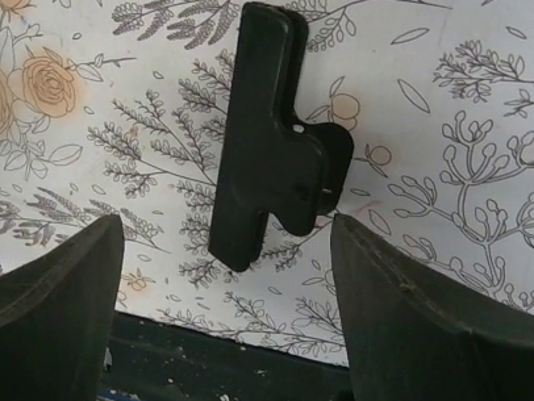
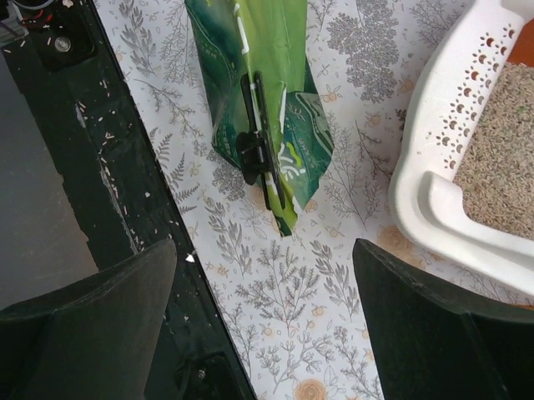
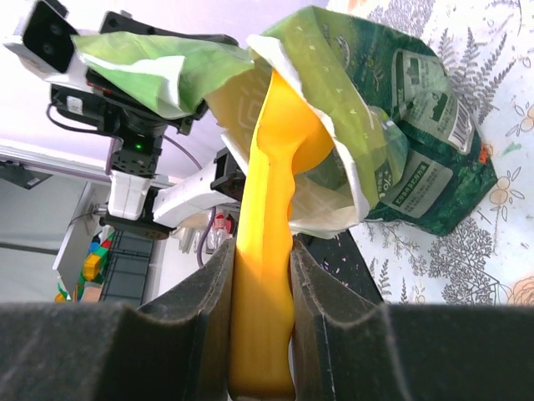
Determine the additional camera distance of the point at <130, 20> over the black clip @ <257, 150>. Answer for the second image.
Around 18.9 centimeters
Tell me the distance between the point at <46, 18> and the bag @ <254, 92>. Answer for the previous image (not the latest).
Around 35.9 centimeters
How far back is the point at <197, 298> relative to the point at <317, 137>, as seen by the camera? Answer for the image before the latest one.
Around 9.3 centimeters
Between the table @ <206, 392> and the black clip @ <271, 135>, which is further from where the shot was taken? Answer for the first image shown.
The table
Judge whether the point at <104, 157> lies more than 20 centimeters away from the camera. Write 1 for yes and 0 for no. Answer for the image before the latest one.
1
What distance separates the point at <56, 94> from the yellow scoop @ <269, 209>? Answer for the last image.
Around 30.6 centimeters
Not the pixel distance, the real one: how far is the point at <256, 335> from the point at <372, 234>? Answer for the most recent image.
Around 27.4 centimeters
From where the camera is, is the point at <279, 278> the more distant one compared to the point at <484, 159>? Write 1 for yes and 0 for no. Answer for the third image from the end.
1
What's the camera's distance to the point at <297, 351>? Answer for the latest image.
Around 9.7 centimeters
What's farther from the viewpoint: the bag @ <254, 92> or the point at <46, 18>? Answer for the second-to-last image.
The point at <46, 18>
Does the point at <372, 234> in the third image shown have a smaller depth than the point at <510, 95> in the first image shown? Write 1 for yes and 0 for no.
0
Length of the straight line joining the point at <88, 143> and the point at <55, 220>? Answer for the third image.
Around 283.6 centimeters
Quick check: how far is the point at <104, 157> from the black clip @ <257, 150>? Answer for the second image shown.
Around 27.9 centimeters
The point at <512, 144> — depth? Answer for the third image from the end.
Around 16.0 centimeters
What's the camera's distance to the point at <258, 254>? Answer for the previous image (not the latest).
Around 41.0 centimeters
